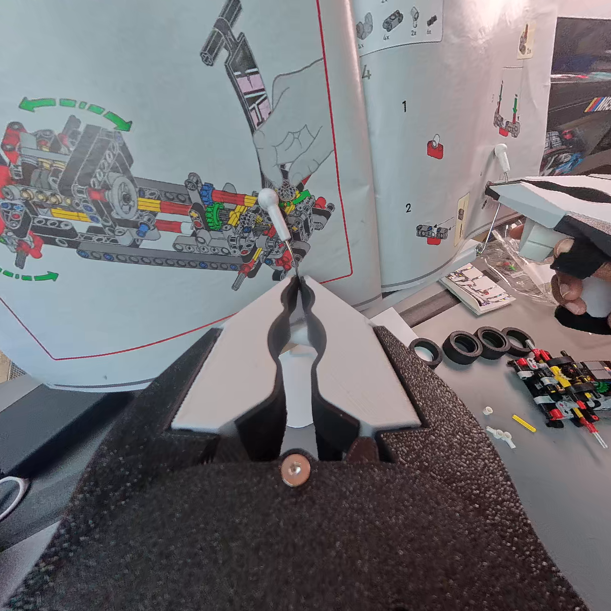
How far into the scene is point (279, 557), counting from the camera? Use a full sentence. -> The z-distance from the camera to point (279, 557) is 41 mm.
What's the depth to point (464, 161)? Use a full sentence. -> The distance between the camera and point (464, 161) comes out to 182 mm.
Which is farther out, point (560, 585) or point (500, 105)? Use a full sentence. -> Comparing how far point (560, 585) and point (500, 105) are from the camera, the farther is point (500, 105).
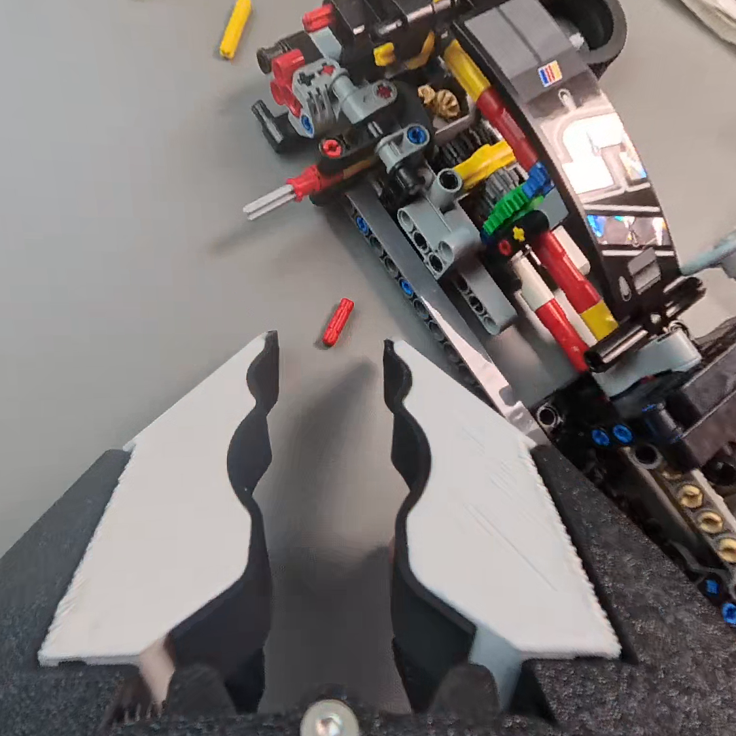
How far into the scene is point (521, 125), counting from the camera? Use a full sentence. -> The z-distance from the camera to point (521, 125) is 130 mm.
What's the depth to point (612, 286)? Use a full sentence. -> The distance between the camera and point (612, 286) comes out to 135 mm.
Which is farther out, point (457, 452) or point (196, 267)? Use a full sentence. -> Comparing how far point (457, 452) and point (196, 267) are from the camera, the farther is point (196, 267).
